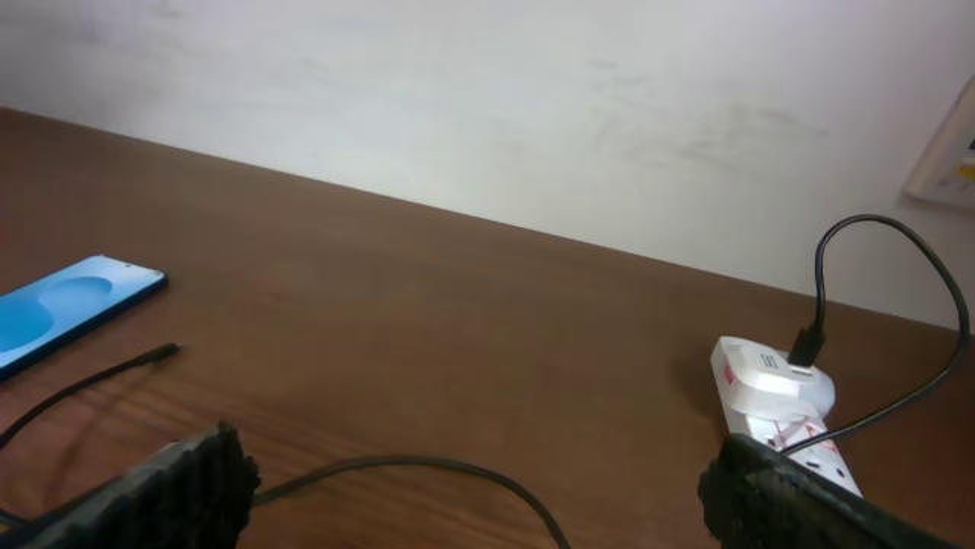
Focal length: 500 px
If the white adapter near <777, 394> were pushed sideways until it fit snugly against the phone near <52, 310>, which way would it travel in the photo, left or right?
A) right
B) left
B
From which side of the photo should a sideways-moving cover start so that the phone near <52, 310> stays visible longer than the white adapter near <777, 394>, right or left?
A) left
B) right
B
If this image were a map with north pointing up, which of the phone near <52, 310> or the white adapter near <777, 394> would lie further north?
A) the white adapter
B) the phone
B
